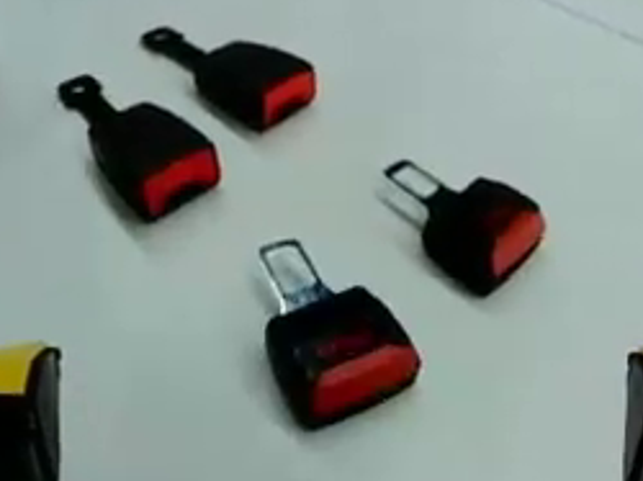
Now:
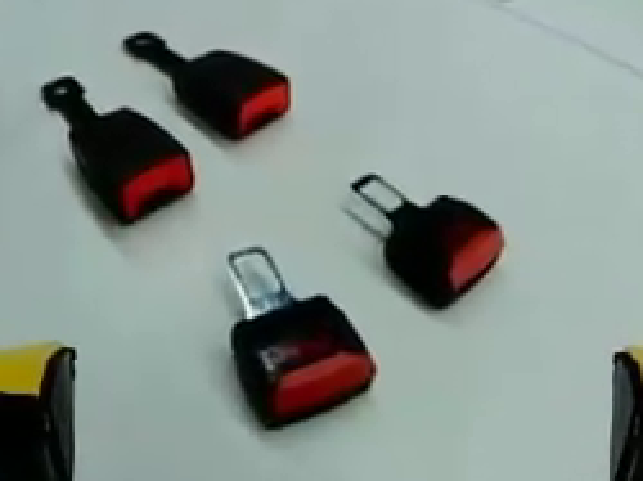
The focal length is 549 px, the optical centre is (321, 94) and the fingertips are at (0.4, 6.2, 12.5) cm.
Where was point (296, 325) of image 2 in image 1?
[335, 319]
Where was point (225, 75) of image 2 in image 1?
[246, 66]
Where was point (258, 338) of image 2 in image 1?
[294, 334]
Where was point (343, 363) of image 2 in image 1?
[385, 358]
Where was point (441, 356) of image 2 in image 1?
[484, 345]
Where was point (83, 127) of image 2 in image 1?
[102, 124]
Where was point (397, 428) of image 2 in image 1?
[441, 422]
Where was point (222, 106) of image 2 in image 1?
[245, 97]
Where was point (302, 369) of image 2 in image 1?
[342, 365]
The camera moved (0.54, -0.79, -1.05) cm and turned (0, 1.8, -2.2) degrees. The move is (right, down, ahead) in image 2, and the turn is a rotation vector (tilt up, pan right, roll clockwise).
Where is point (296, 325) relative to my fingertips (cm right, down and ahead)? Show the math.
Same point in image 1: (335, 319)
Lens distortion: too large to triangulate
Depth: about 21.1 cm
Right of the camera: about -1.0 cm
Down from the camera: about 9.5 cm
From the fingertips = (right, down, depth) - fingertips = (-1.0, 9.5, 21.1) - (0.4, 6.2, 12.5) = (-1.4, 3.3, 8.6) cm
Would closing now pinch that exact spot? no
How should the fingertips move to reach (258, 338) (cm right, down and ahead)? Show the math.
Same point in image 1: (294, 334)
Lens distortion: too large to triangulate
Depth: about 20.5 cm
Right of the camera: about -2.5 cm
Down from the camera: about 9.8 cm
From the fingertips = (right, down, depth) - fingertips = (-2.5, 9.8, 20.5) - (0.4, 6.2, 12.5) = (-2.9, 3.6, 8.0) cm
Would closing now pinch that exact spot? no
